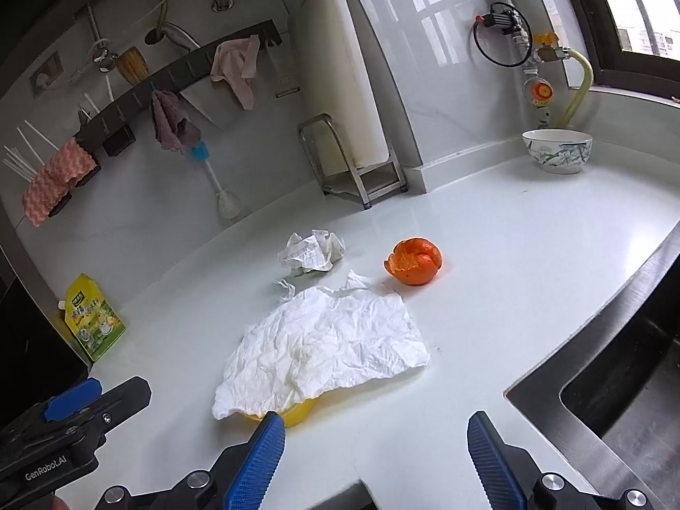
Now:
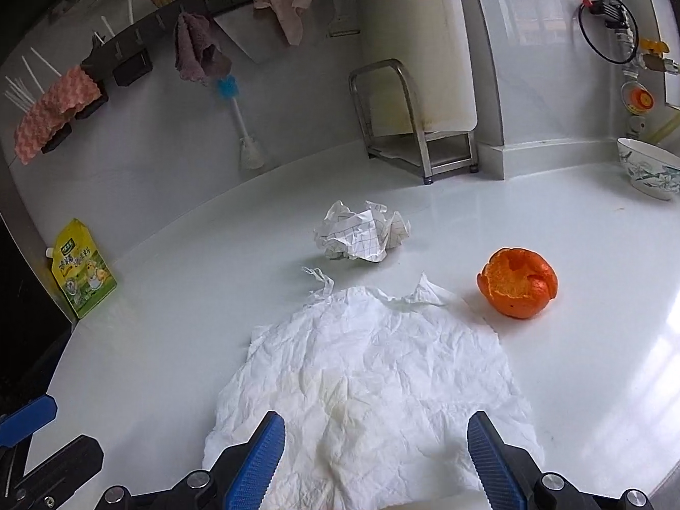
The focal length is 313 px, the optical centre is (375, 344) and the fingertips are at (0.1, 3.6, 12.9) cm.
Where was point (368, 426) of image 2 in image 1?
[314, 354]
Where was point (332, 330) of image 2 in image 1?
[294, 314]
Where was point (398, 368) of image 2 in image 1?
[335, 326]
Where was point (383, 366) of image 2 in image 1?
[325, 327]
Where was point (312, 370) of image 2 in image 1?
[281, 335]
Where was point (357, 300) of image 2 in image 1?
[311, 296]
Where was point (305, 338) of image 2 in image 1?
[277, 322]
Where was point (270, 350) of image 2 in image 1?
[255, 333]
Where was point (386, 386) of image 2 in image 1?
[326, 335]
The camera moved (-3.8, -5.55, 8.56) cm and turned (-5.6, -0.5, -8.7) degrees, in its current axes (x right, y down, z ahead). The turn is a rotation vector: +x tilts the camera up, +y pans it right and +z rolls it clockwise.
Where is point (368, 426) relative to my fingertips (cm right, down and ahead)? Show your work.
In image 1: (314, 354)
Lens distortion: small
Without the rotation = (314, 354) rotated by (5.6, 0.5, 8.7) degrees = (318, 314)
Disparity in y = 314 - 426 = -112 px
Pixels from centre = 314 - 344 = -30 px
Depth = (focal length * move down - pixels from centre * move ahead) / disparity = (313 * (-5.55) - (-30) * 8.56) / (-112) = (-1737.15 - (-256.8)) / (-112) = -1480.35 / (-112) = 13.2 cm
Right of the camera = (x - centre x) * depth / focal length = (368 - 375) * 13.2 / 313 = -0.3 cm
Down from the camera = (y - centre y) * depth / focal length = (426 - 344) * 13.2 / 313 = 3.5 cm
From the fingertips = (right, down, depth) - fingertips = (-0.3, 3.5, 13.2) - (0.1, 3.6, 12.9) = (-0.4, -0.1, 0.3) cm
Between the fingers? yes
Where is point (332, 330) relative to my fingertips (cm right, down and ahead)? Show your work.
In image 1: (294, 314)
Lens distortion: small
Without the rotation = (294, 314) rotated by (5.6, 0.5, 8.7) degrees = (303, 271)
Disparity in y = 271 - 330 = -59 px
Pixels from centre = 271 - 344 = -73 px
Depth = (focal length * move down - pixels from centre * move ahead) / disparity = (313 * (-5.55) - (-73) * 8.56) / (-59) = (-1737.15 - (-624.88)) / (-59) = -1112.27 / (-59) = 18.9 cm
Right of the camera = (x - centre x) * depth / focal length = (332 - 375) * 18.9 / 313 = -2.6 cm
Down from the camera = (y - centre y) * depth / focal length = (330 - 344) * 18.9 / 313 = -0.8 cm
From the fingertips = (right, down, depth) - fingertips = (-2.6, -0.8, 18.9) - (0.1, 3.6, 12.9) = (-2.7, -4.4, 6.0) cm
Between the fingers? no
